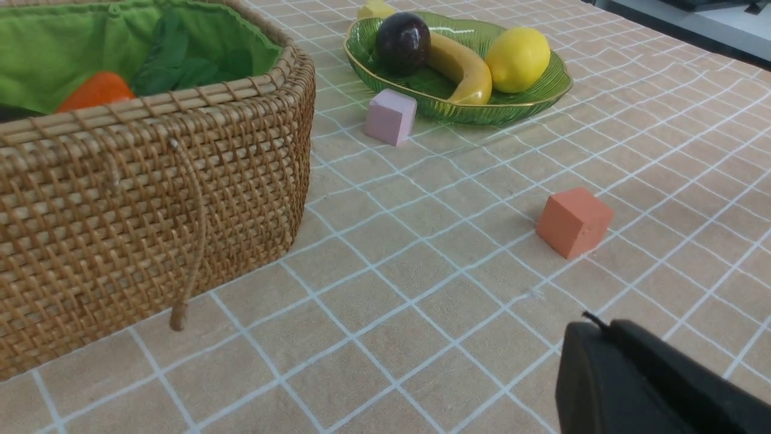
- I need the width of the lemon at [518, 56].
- approximately 7.0 cm
